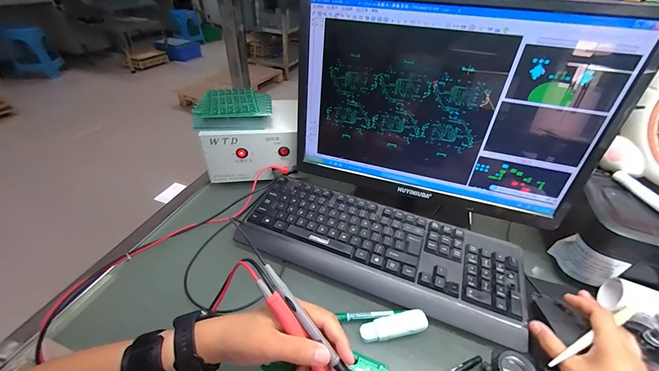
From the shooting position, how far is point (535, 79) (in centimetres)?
35.7

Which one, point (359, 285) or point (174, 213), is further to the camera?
point (174, 213)

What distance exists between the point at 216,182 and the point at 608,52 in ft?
2.088

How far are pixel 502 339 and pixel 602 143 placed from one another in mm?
287

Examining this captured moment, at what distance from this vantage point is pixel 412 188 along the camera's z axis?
481 mm

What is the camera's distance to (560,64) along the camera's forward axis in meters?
0.343

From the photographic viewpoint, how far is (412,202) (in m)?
0.577

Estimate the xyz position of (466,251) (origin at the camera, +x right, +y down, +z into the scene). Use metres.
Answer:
(0.212, 0.102, 0.432)

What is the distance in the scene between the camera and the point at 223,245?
485mm

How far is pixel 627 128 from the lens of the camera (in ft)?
1.403

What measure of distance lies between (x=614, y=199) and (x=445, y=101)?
292mm

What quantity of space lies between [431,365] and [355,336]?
0.099 metres

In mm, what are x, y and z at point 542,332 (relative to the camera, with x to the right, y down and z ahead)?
(264, 182, 345)

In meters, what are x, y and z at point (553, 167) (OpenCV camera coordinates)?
(0.320, -0.026, 0.398)

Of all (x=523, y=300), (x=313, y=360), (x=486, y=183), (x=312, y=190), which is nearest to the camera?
(x=313, y=360)

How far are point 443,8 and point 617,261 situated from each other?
16.65 inches

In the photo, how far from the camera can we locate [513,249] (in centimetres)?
43.6

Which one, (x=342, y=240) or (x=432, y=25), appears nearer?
(x=432, y=25)

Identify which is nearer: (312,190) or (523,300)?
(523,300)

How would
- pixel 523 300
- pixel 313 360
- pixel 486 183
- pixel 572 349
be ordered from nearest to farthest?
pixel 313 360, pixel 572 349, pixel 523 300, pixel 486 183

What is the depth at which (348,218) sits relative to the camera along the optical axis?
47.5cm

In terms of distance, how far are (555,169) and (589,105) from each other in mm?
90

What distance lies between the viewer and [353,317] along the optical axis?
1.226 ft
